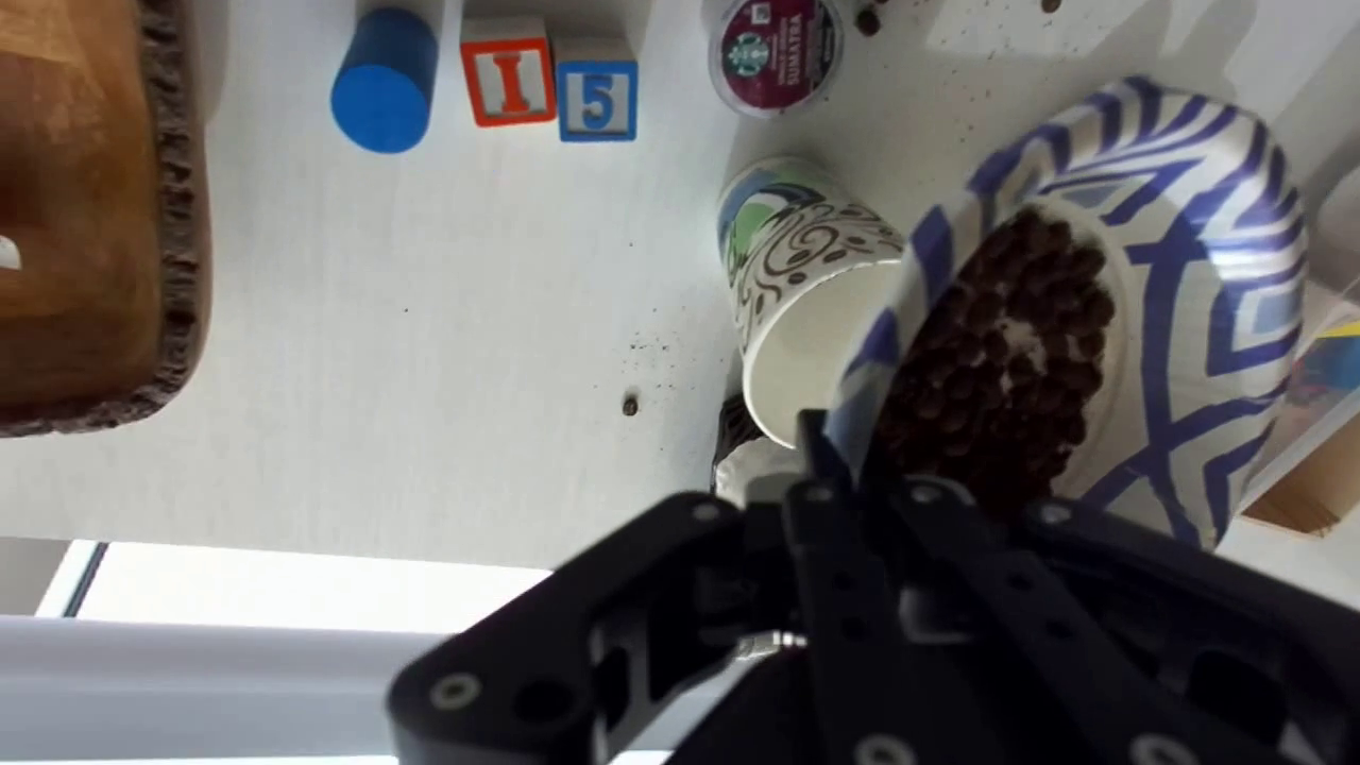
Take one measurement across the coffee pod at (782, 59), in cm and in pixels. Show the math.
Actual span: about 4.7 cm
Edges: (709, 59), (840, 59)
Apparent span = 840 - 709 = 131 px
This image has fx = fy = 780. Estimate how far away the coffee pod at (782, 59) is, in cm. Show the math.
Distance from the camera = focal length * actual span / apparent span = 780 * 4.7 / 131 = 28.0 cm
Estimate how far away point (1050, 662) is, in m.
0.082
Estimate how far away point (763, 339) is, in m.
0.270
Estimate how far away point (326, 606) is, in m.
0.541
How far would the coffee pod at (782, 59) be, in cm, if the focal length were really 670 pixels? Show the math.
Distance from the camera = focal length * actual span / apparent span = 670 * 4.7 / 131 = 24.0 cm
